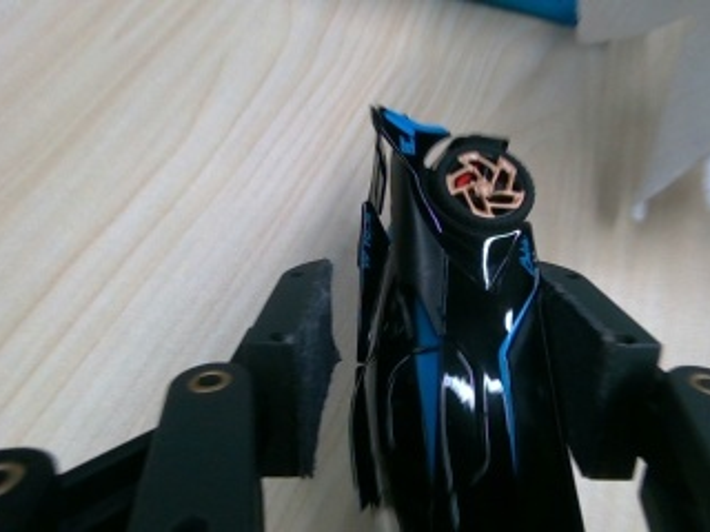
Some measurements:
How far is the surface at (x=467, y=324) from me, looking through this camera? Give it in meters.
0.081 meters
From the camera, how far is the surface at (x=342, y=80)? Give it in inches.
8.0 inches
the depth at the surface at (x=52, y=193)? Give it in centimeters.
17.6 centimeters
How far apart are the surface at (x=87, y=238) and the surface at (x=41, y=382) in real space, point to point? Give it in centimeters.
4.9 centimeters
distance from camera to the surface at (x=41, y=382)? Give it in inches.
5.7 inches
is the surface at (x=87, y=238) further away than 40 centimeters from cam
No
